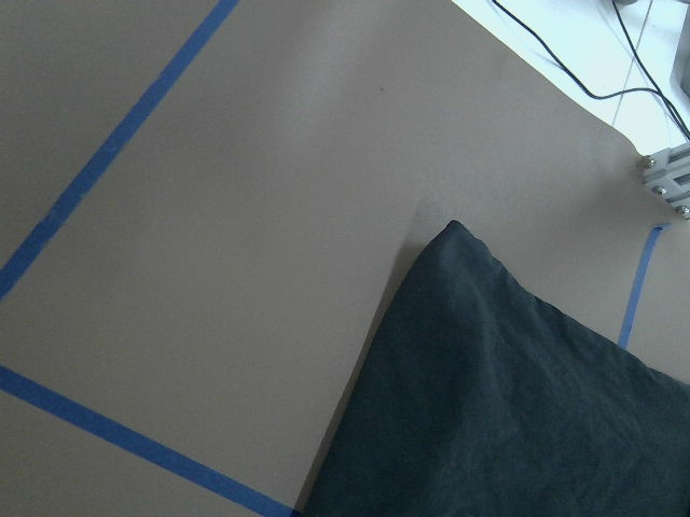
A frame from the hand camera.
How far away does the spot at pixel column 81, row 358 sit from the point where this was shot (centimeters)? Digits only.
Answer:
26.4
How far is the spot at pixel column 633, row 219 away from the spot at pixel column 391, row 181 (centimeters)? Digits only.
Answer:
24.2
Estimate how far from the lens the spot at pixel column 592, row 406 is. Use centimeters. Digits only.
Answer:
38.5
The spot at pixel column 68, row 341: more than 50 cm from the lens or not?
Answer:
nope
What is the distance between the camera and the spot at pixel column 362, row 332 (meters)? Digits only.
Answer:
0.331
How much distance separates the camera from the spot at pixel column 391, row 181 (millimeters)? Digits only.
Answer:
361
